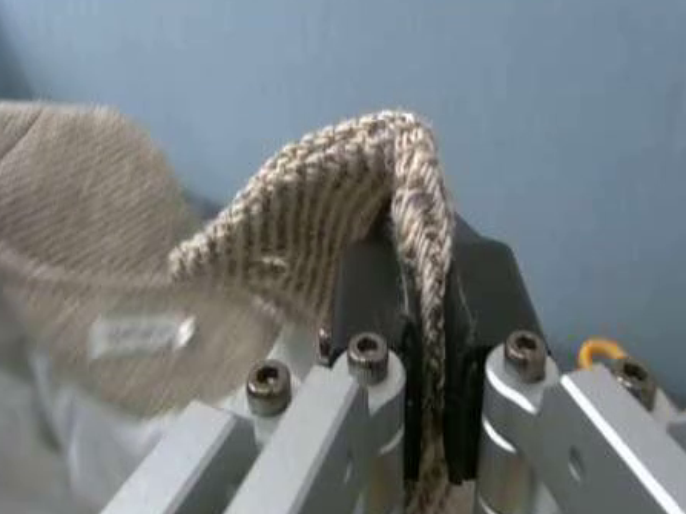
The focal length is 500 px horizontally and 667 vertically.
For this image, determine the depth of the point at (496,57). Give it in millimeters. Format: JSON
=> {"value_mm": 551}
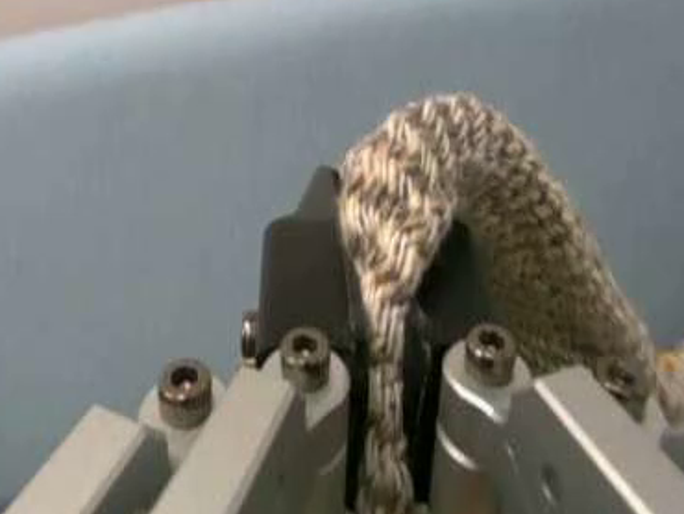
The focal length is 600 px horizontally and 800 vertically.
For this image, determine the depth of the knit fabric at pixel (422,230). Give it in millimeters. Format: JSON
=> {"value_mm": 110}
